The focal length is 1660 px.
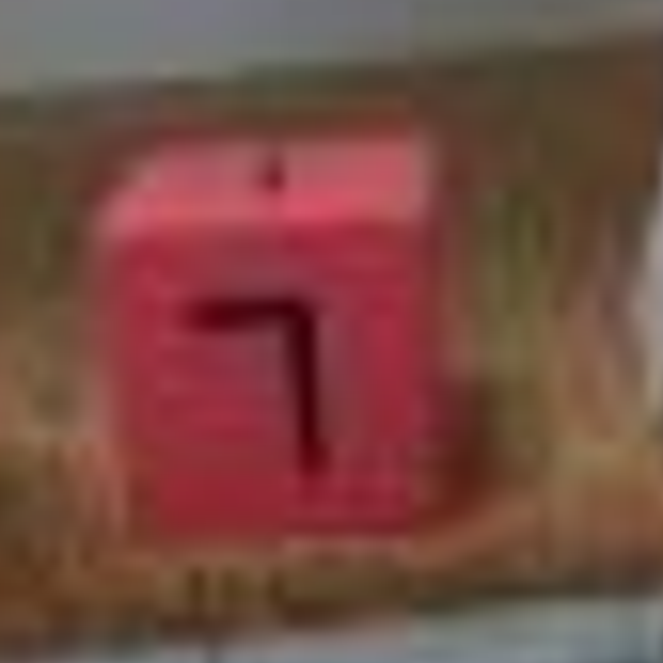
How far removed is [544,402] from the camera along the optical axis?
8.11 inches

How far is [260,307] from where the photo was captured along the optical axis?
164 millimetres

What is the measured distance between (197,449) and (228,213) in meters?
0.03

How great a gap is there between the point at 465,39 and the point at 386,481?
30.1 cm

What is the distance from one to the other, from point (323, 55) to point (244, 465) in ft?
0.97

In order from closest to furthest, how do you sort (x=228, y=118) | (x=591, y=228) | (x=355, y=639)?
(x=355, y=639)
(x=591, y=228)
(x=228, y=118)

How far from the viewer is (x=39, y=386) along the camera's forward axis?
0.23 metres

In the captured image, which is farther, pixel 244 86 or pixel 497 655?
pixel 244 86

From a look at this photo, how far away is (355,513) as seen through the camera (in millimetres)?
171

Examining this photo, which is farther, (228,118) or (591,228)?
(228,118)

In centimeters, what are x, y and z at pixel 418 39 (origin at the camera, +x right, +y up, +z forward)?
(2.4, 8.0, 45.3)

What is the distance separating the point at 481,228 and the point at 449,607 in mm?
125

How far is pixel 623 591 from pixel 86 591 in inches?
2.14

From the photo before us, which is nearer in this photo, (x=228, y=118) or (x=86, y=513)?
(x=86, y=513)

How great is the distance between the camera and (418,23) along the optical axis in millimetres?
451

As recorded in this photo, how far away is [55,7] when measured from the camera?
0.44 m

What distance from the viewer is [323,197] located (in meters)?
0.17

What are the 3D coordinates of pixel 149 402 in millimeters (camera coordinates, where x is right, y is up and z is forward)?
(-18, -7, 169)

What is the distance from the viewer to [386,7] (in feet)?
1.48

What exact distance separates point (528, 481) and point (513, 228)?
101 mm

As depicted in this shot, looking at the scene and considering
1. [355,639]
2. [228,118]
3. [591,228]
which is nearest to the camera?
[355,639]

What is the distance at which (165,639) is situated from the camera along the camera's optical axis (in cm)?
16.4

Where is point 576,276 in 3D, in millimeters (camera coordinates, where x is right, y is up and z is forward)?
(37, 8, 253)
